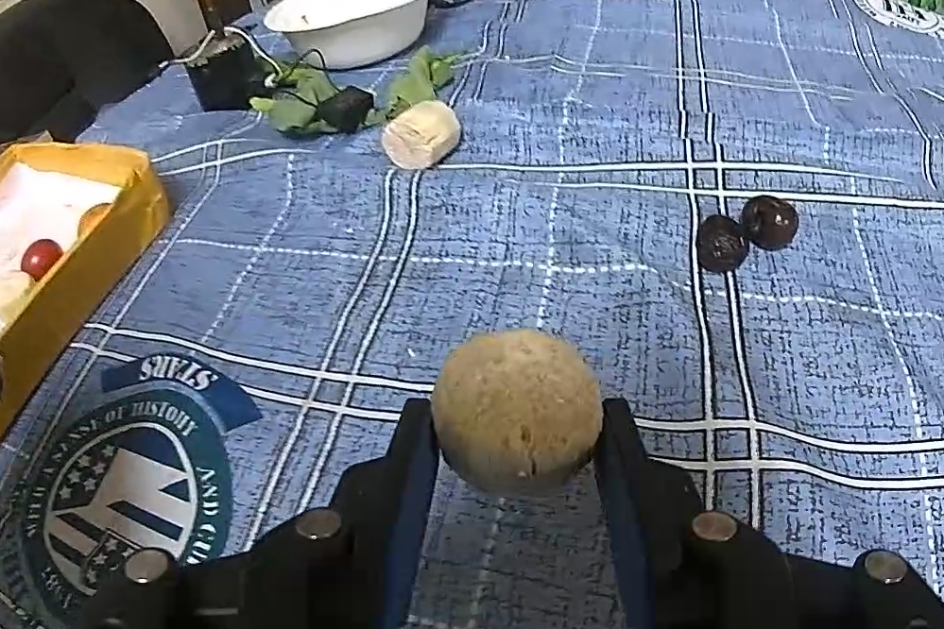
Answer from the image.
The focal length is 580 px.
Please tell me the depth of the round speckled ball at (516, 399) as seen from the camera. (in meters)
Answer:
0.102 meters
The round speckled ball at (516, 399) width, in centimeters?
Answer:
3.1 centimeters
